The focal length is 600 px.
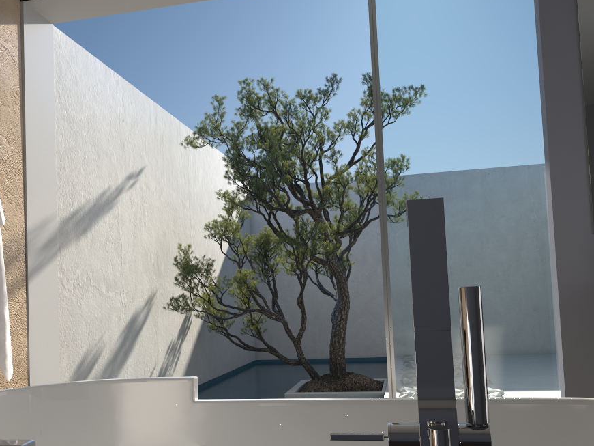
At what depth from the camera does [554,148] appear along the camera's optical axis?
3.25 metres

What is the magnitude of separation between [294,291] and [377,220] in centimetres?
168

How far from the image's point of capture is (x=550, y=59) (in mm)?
3311

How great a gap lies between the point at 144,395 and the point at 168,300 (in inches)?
172

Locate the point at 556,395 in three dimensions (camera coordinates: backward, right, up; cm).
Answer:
(-321, 139, -92)

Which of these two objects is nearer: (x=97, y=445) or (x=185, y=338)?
(x=97, y=445)

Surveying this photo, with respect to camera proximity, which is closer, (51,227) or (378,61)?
(378,61)

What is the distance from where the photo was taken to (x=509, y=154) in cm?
340

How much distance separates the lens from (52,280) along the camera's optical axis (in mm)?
4124

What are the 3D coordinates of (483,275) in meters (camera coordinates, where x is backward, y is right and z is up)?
(-3.35, 1.03, -0.29)

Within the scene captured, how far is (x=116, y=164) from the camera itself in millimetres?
5235

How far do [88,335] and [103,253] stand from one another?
27.6 inches

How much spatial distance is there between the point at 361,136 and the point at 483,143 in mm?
2523

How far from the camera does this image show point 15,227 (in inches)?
149

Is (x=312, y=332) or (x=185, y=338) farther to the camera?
(x=312, y=332)

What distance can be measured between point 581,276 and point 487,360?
651mm

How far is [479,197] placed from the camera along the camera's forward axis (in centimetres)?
341

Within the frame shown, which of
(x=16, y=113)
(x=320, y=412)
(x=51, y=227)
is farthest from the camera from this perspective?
(x=51, y=227)

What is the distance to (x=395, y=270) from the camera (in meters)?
3.44

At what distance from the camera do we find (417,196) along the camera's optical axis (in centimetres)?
347

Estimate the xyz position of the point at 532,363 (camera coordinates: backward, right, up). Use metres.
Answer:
(-3.25, 1.27, -0.76)

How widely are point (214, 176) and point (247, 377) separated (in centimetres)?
267

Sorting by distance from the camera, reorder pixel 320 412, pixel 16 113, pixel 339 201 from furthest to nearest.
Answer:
pixel 339 201 → pixel 16 113 → pixel 320 412
